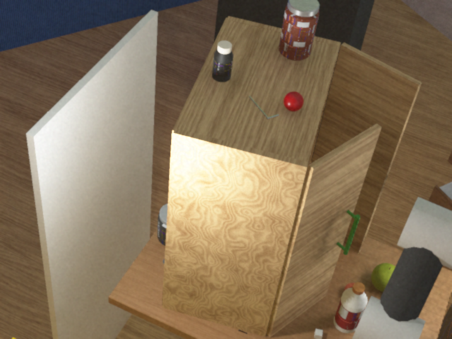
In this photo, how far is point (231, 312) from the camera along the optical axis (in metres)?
1.904

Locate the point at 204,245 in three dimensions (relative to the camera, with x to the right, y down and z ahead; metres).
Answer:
(-0.050, 0.176, 1.746)

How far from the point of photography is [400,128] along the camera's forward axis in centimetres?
181.2

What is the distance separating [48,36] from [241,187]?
2689 mm

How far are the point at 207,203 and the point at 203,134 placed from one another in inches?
7.21

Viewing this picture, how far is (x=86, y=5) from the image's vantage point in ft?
13.032

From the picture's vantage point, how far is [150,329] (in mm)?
2828

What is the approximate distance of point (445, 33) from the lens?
4359 mm

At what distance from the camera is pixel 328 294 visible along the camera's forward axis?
2050mm

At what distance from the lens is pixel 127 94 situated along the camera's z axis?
2.042 meters

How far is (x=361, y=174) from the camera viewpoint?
5.516 feet

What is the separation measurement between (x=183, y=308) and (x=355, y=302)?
1.446ft

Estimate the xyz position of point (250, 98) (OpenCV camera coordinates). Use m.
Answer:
(0.052, -0.152, 1.618)

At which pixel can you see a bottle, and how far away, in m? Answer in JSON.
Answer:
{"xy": [350, 308], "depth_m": 1.895}

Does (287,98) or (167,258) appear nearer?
(287,98)

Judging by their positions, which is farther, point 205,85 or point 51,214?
point 51,214

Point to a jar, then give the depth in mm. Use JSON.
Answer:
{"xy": [299, 29], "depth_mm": 1659}

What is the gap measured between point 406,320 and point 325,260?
0.413m

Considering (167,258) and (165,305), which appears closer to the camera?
(167,258)
